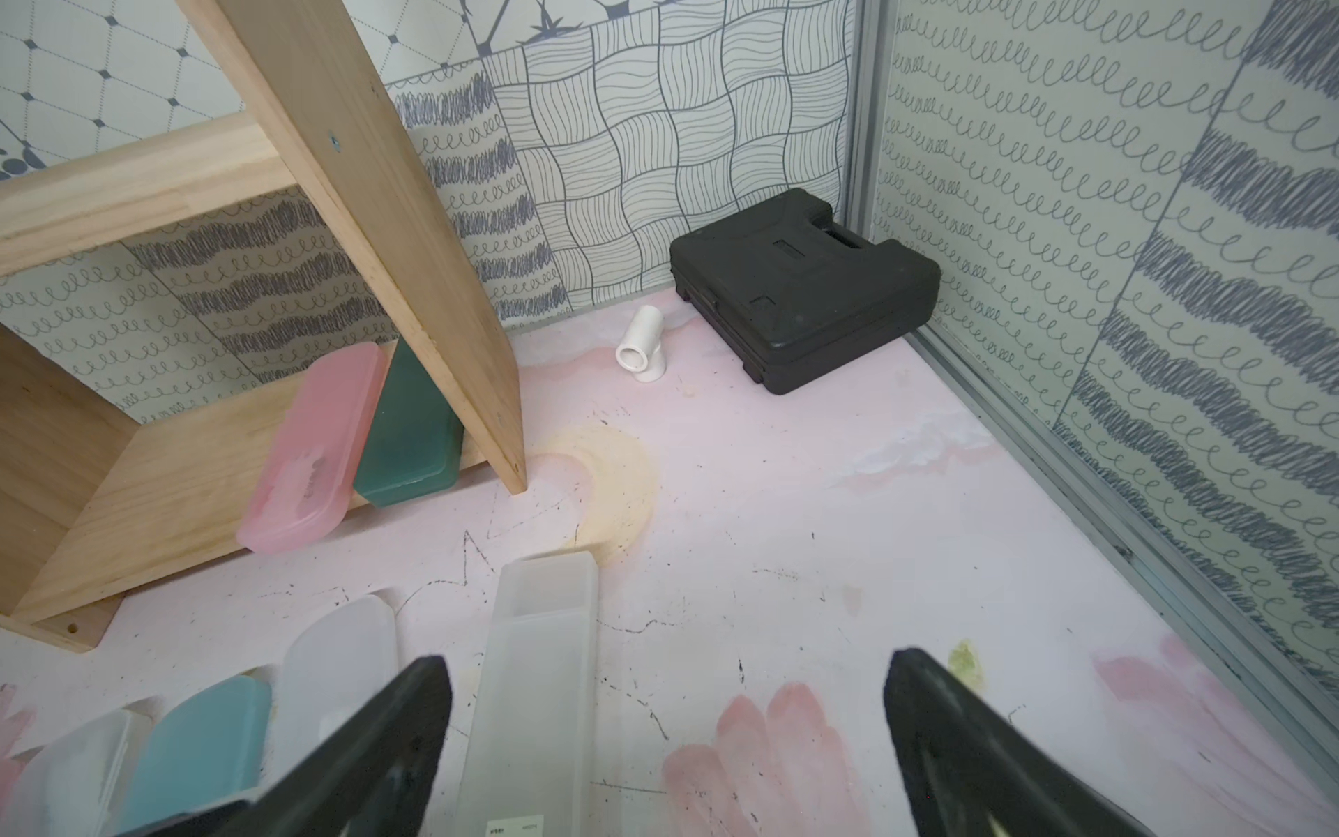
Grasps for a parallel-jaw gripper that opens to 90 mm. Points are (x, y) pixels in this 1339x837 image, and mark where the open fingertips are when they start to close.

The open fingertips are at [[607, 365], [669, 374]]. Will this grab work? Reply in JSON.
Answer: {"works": true}

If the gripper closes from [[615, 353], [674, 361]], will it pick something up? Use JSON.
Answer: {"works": true}

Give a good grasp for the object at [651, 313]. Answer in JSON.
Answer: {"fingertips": [[621, 377], [669, 326]]}

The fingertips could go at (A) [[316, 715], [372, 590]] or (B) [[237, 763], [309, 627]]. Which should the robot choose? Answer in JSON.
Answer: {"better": "A", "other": "slips"}

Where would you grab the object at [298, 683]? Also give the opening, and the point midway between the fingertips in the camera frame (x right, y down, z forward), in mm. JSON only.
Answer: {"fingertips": [[318, 718], [375, 589]], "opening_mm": 87, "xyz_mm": [-239, 170, 358]}

